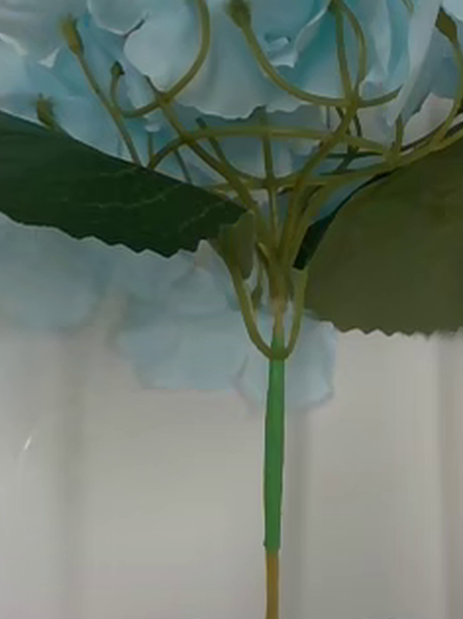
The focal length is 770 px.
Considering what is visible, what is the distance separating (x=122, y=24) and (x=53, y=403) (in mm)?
112

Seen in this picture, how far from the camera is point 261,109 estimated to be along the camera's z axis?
170 mm

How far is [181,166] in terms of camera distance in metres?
0.183

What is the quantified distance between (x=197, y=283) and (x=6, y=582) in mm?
99

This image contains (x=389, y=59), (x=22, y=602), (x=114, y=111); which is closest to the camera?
(x=389, y=59)

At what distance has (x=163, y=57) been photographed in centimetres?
16.3

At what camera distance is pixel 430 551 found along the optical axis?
9.54 inches

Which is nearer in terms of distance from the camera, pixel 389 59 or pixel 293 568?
pixel 389 59

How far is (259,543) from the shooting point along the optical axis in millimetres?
235

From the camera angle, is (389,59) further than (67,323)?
No

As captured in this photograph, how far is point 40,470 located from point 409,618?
0.395 ft

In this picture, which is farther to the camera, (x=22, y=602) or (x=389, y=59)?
(x=22, y=602)

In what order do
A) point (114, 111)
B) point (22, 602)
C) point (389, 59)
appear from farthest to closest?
point (22, 602), point (114, 111), point (389, 59)

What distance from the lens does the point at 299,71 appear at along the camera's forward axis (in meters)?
0.161

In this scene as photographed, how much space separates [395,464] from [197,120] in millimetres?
129

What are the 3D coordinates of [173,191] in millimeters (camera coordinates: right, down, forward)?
(-12, -25, 160)

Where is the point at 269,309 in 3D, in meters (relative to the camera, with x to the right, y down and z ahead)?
(0.012, 0.000, 0.231)

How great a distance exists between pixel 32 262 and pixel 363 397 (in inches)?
4.36

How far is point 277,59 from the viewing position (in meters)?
0.160

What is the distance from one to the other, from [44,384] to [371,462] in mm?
103

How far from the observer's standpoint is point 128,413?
9.20 inches

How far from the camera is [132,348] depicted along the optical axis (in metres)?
0.234

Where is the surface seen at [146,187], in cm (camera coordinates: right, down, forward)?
(-1.8, -2.5, 16.0)
